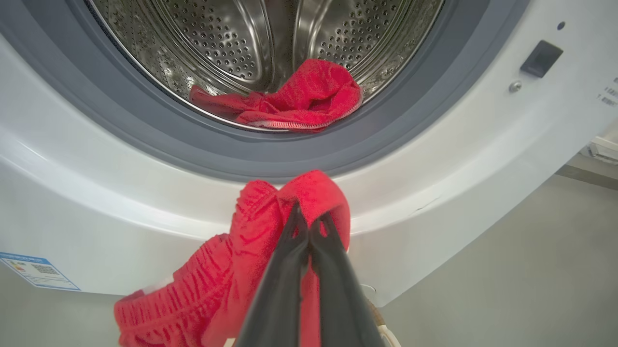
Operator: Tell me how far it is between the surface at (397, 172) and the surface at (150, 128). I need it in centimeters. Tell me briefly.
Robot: ~22.8 centimeters
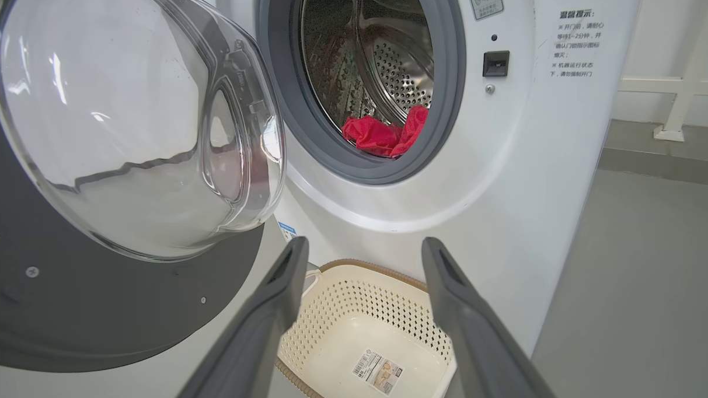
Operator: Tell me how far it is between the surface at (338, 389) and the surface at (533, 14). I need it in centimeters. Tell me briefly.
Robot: ~58.6 centimeters
